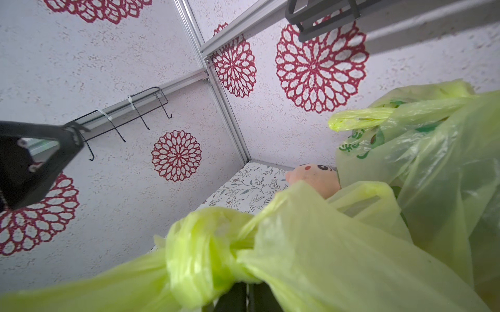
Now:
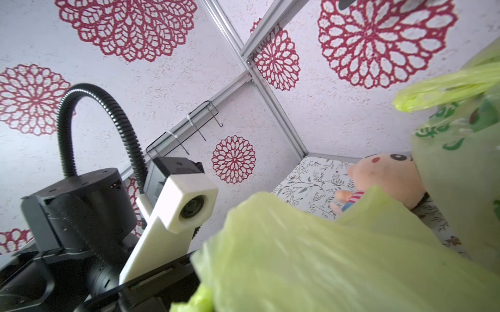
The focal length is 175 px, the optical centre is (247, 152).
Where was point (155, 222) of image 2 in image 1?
moved
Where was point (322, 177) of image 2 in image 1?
[262, 181]
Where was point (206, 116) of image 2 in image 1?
[152, 104]
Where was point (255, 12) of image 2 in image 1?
[222, 15]
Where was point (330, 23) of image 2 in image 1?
[286, 50]
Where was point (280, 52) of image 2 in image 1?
[239, 61]
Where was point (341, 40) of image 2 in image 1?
[293, 67]
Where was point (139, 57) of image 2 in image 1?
[70, 11]
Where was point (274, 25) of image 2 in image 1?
[238, 34]
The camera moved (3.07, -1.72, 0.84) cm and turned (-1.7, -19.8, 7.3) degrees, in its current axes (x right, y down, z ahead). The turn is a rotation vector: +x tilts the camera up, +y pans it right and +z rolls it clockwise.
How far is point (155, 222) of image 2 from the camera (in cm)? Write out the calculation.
Same point in image 1: it moved, so can't triangulate
Depth ≈ 10.5 cm
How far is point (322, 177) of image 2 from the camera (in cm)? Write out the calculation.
Same point in image 1: (262, 181)
Lens distortion: small
Corrected for the turn = (262, 181) rotated by (1.7, 19.8, -7.3) degrees = (331, 172)
Parallax in x = 331 - 322 = 9 px, too small to triangulate
Depth ≈ 53.3 cm
